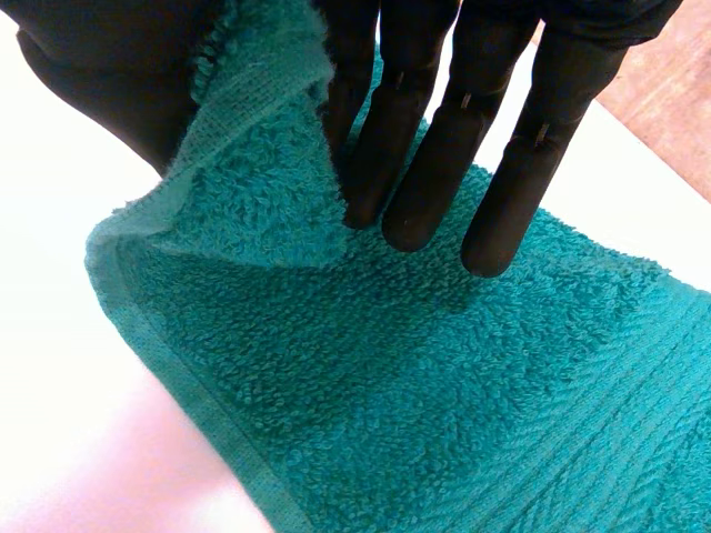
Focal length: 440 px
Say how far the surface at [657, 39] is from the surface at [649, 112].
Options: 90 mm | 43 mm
90 mm

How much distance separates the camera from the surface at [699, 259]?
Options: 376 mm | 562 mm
376 mm

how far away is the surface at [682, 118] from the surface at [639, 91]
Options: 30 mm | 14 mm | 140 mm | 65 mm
65 mm

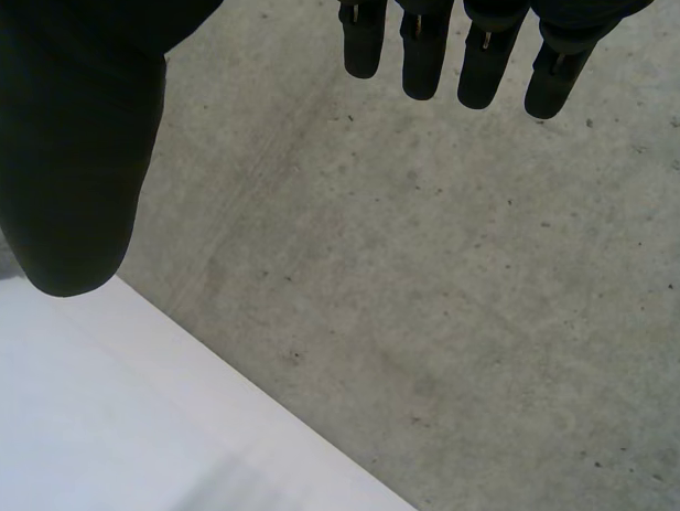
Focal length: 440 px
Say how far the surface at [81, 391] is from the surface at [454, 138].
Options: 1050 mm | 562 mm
562 mm

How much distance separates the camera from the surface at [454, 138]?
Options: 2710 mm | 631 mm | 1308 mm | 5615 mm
631 mm

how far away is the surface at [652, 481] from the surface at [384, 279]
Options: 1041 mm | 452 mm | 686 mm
452 mm

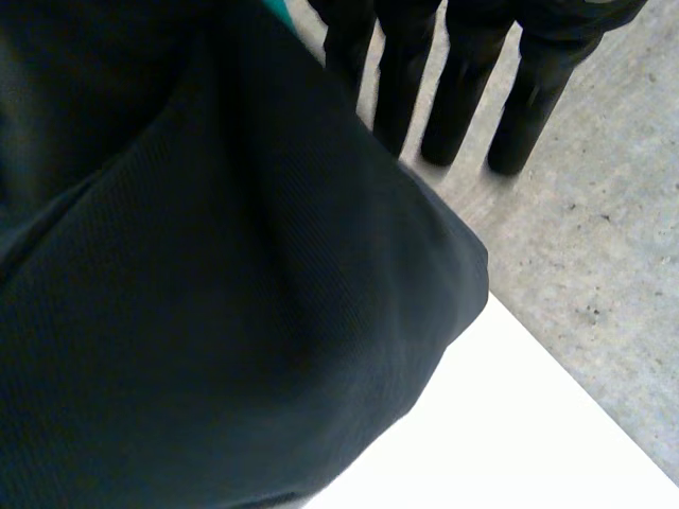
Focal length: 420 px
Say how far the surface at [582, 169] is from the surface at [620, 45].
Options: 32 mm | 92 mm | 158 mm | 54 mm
158 mm

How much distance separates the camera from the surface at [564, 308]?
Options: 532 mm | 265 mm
532 mm

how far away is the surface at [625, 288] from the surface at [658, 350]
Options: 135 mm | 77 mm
77 mm

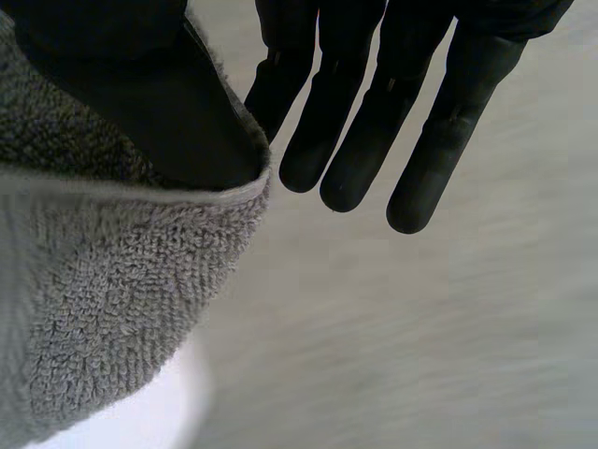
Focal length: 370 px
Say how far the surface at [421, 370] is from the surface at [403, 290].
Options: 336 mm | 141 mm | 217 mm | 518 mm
141 mm

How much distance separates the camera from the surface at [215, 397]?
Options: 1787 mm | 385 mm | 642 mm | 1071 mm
642 mm

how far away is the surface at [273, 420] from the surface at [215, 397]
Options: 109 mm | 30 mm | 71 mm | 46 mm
109 mm

